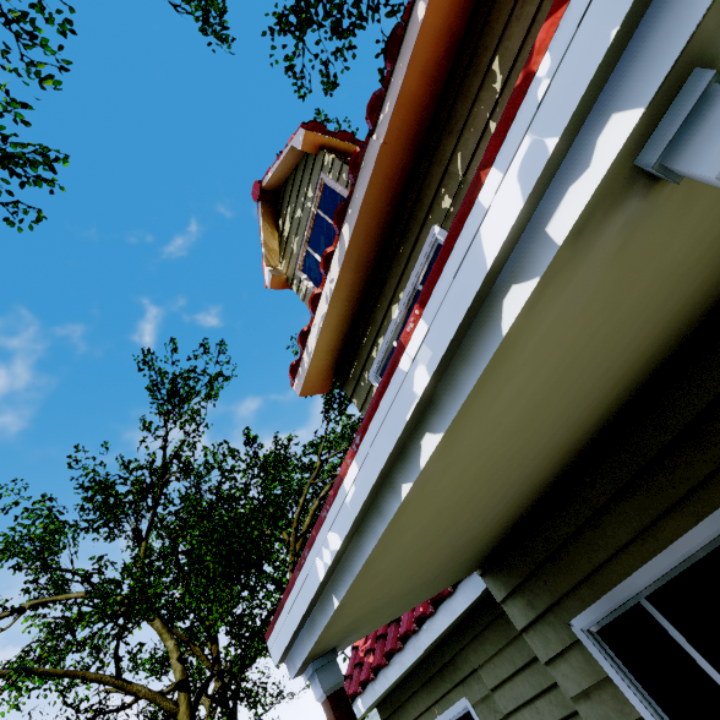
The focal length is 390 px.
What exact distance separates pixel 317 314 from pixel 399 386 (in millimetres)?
3549

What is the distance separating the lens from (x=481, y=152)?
3.44 m

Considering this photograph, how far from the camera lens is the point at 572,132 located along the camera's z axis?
0.97 meters

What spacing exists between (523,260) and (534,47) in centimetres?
53

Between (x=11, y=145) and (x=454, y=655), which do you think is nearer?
(x=454, y=655)

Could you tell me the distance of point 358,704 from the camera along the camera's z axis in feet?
21.1

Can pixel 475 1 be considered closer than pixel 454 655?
Yes

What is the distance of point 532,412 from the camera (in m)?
1.75

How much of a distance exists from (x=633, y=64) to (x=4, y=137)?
11.7m

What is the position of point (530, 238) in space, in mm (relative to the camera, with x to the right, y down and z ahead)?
(476, -341, 1098)

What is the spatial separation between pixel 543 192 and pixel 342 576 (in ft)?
6.29

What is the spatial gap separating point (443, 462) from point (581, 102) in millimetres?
1219

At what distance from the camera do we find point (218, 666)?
21.3 meters

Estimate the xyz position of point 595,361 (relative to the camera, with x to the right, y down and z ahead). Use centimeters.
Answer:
(105, 1, 177)

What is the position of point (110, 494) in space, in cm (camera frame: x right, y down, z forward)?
(-1012, 543, 1579)

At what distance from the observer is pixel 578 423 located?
2.28 metres

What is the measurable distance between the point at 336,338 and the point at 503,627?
3960 mm

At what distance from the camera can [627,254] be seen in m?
1.27

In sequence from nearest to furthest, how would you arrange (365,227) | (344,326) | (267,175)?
(365,227) → (344,326) → (267,175)

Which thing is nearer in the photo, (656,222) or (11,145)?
(656,222)

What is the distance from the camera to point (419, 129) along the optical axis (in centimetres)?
386

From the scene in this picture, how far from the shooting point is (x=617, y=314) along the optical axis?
1.55 m

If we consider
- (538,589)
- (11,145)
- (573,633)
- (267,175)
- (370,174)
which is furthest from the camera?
(11,145)
